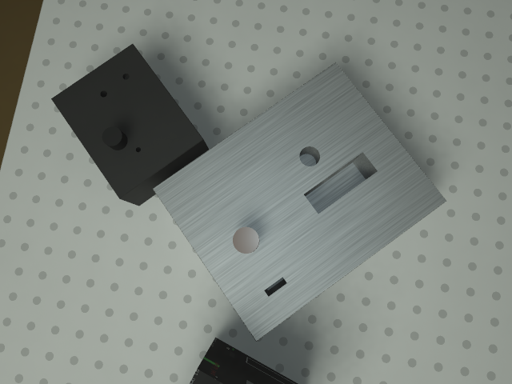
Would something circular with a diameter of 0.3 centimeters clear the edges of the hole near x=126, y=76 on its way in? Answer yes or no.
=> yes
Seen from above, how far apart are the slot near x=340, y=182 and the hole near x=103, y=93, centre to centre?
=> roughly 20.0 centimeters
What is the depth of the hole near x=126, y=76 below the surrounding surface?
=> roughly 0.4 centimeters
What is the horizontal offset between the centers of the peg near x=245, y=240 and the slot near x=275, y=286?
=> roughly 4.0 centimeters
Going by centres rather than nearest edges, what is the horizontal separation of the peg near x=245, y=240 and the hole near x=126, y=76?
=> roughly 16.3 centimeters
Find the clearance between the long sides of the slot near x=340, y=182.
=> roughly 1.8 centimeters
